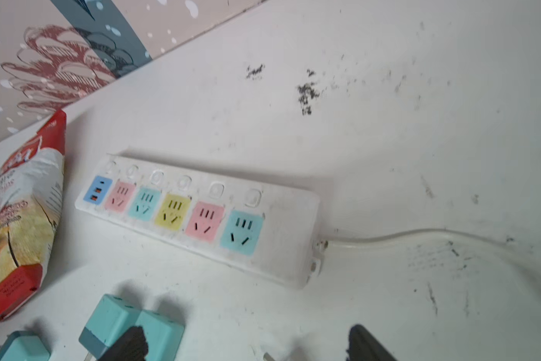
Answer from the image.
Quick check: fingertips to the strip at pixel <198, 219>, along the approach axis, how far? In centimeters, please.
Around 15.6 centimeters.

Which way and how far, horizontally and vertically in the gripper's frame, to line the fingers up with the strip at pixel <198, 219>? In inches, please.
1.8 inches left / 2.1 inches down.

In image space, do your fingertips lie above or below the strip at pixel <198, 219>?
Below.

